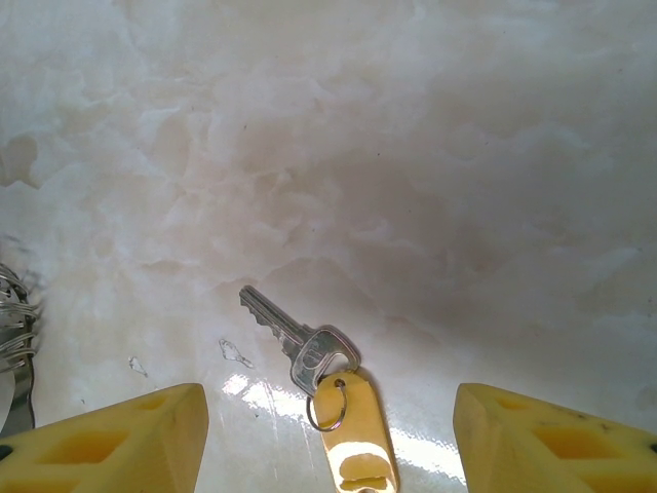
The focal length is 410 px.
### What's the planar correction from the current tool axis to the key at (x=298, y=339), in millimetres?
12 millimetres left and 21 millimetres down.

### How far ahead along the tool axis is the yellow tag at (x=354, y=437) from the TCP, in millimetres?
~26 millimetres.

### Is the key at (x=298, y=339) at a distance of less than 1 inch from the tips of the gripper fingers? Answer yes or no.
No.

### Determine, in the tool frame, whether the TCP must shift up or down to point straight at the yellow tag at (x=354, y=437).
Down.

